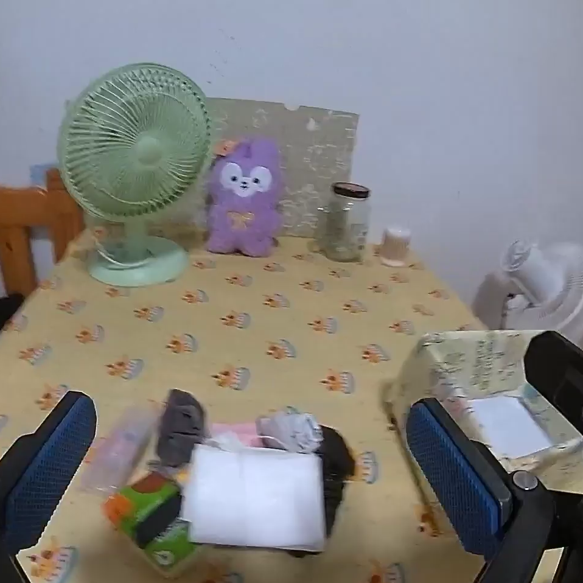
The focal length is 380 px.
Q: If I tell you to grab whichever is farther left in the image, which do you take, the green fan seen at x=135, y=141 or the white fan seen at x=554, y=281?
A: the green fan
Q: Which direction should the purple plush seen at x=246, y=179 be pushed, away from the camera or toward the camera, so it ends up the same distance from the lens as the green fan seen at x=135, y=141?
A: toward the camera
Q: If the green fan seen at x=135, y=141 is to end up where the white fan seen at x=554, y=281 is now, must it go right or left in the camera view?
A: right
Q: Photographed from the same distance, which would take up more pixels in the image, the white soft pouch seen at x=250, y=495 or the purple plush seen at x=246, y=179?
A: the purple plush
